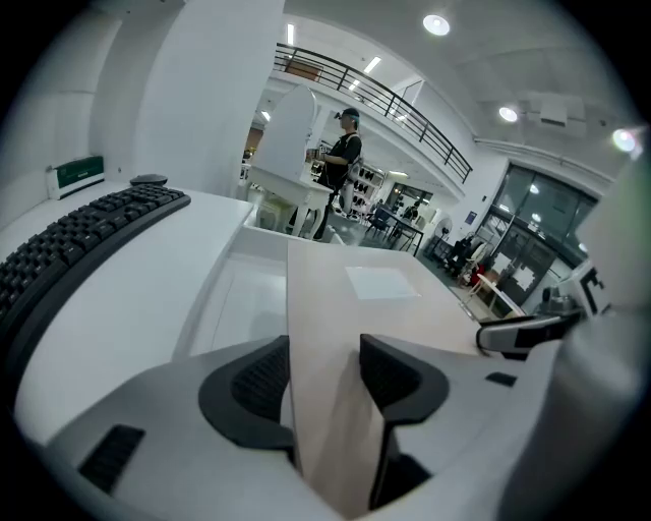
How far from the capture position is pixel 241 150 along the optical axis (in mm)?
1487

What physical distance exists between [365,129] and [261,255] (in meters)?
4.348

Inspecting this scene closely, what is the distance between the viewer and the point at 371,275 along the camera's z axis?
0.176 meters

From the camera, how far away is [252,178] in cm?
151.9

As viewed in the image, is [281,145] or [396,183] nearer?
[281,145]

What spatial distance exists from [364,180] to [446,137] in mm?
2990

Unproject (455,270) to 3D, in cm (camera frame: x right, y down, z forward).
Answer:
(403.6, 29.7, 390.4)

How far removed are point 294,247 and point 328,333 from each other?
0.110 m

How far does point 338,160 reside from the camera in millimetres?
1544

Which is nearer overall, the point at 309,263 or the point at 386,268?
the point at 309,263

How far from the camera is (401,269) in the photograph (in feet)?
0.659

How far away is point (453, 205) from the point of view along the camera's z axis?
418.0 cm

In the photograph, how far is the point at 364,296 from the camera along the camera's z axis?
14.9cm

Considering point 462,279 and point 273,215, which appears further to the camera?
point 462,279

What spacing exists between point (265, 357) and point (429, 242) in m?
5.801

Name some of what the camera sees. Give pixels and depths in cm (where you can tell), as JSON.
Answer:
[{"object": "white dressing table", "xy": [289, 173], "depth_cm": 123.1}, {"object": "black keyboard", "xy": [81, 243]}, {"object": "mouse", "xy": [149, 179]}, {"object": "green-and-white box", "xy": [76, 175]}, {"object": "open white drawer", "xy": [239, 305], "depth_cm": 25.6}, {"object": "person", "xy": [347, 163]}]

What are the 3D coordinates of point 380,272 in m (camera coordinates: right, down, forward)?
(0.071, 0.015, 0.186)

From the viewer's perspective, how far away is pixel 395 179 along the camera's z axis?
191.43 inches
